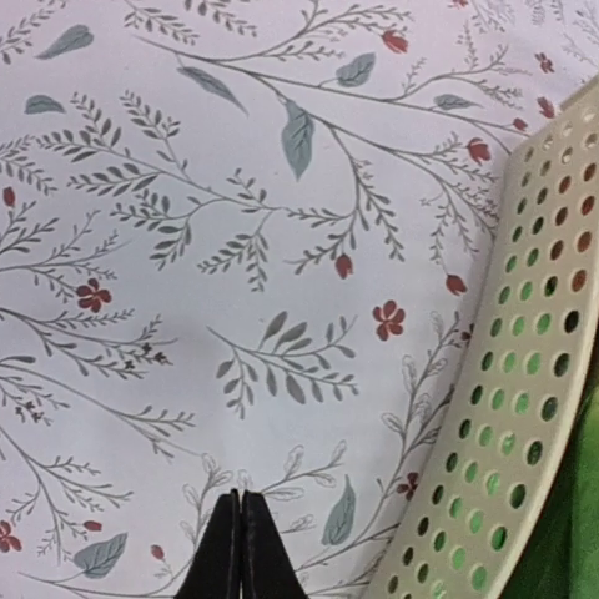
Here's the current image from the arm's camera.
Operator: how far is the hand from the pale green basket @ 472,514 at the finger tips
A rough figure will do.
Robot: 4 inches away.
